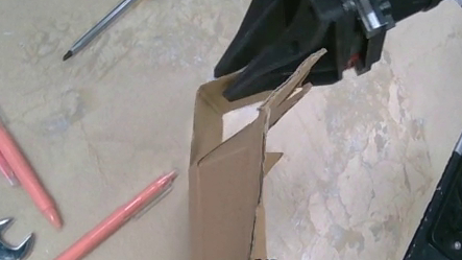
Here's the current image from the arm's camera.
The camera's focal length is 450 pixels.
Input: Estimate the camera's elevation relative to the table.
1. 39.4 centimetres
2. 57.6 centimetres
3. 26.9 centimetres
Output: 1
